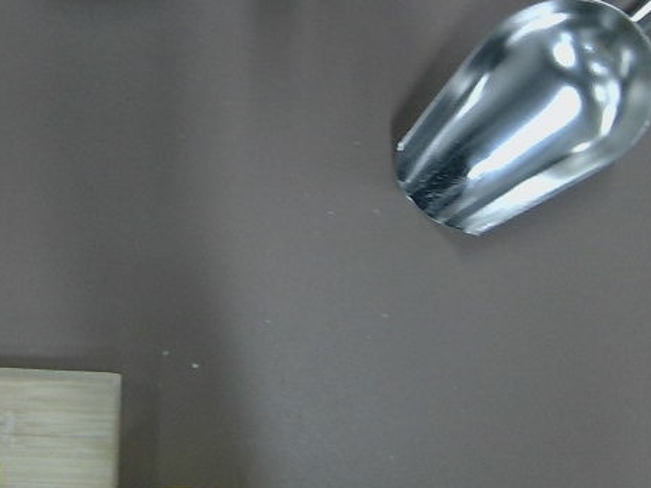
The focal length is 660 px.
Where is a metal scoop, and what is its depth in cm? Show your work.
Pixel: (551, 99)
Endpoints: (534, 5), (617, 156)
Size in the image = √((617 − 534)² + (156 − 5)²) = 172 px
Real size ≈ 9.4 cm
Depth = focal length × real size / size in the image = 660 × 9.4 / 172 = 36.1 cm
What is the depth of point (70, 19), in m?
0.396
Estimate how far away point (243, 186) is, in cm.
39.7
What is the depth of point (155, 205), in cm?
39.8
